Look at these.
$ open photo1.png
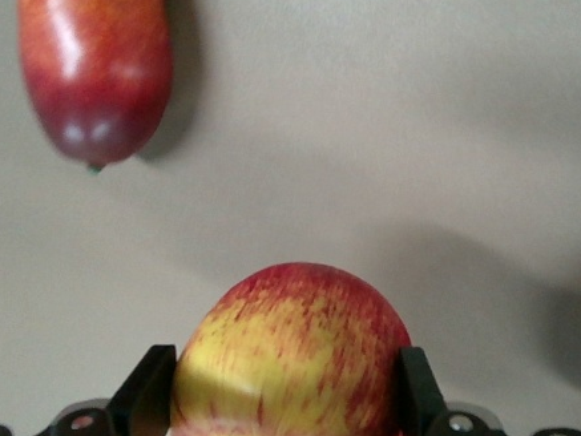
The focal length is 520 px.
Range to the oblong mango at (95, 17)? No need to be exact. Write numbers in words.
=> Eight inches.
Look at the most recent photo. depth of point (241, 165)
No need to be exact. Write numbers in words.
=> Ten inches.
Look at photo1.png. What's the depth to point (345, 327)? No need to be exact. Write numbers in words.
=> Six inches.
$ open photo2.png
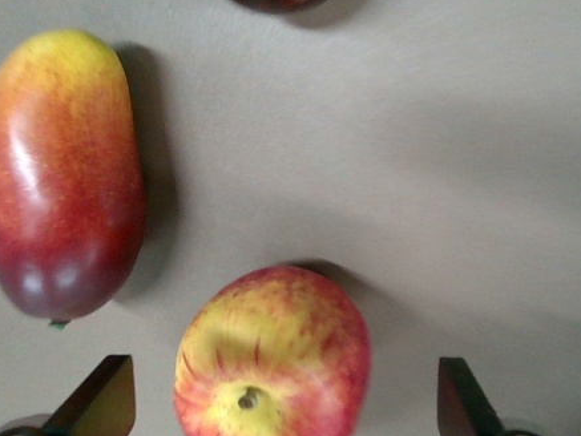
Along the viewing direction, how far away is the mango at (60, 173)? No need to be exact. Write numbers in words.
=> Eight inches.
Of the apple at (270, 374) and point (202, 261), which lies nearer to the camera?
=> The apple at (270, 374).
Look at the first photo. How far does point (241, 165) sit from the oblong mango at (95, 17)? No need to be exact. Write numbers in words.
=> Four inches.
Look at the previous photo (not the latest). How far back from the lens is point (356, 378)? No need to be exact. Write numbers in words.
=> Five inches.
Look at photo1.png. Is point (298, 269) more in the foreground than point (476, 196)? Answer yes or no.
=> Yes.
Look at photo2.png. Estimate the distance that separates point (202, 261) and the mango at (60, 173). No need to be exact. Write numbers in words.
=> Three inches.
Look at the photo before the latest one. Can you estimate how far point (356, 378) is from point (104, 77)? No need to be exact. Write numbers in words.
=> Six inches.
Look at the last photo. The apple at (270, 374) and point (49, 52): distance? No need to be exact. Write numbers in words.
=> Six inches.
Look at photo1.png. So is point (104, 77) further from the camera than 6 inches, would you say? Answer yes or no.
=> Yes.
